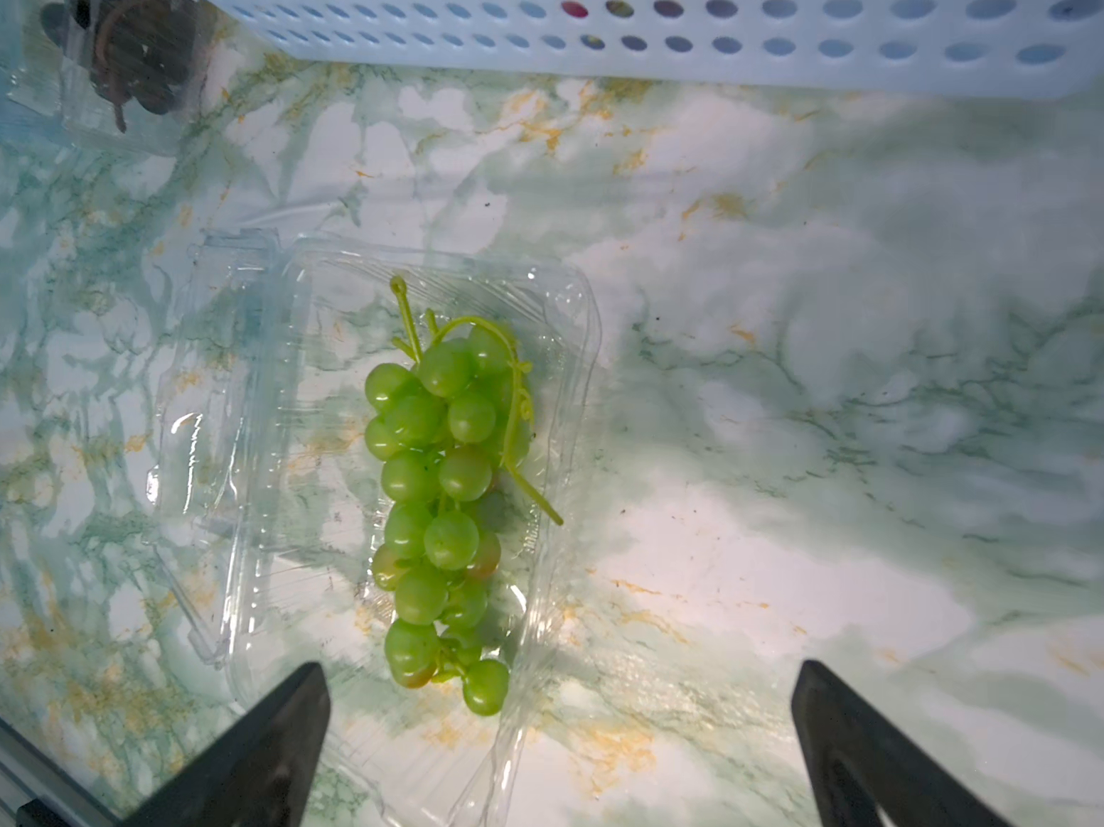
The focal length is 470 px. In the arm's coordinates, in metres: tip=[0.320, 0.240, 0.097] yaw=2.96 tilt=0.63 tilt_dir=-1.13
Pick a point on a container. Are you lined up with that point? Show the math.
Container: at (272, 504)
Going straight down, the gripper lands at: (643, 573)
Gap right in the picture ≈ -0.201 m
Gap up in the picture ≈ 0.011 m
Picture right, in the arm's axes = (cos(yaw), sin(yaw)) = (cos(2.96), sin(2.96)) = (-0.984, 0.181)
Picture up, in the arm's axes = (-sin(yaw), cos(yaw)) = (-0.181, -0.984)
Move = gap right × picture right + gap up × picture up = -0.201 × (-0.984, 0.181) + 0.011 × (-0.181, -0.984) = (0.196, -0.047) m
Target = tip + move = (0.320, 0.240) + (0.196, -0.047) = (0.516, 0.193) m
Length of the move = √(0.196² + (-0.047)²) = 0.202 m
Lined up (within 0.02 m)? 0.202 ≥ 0.02, so no
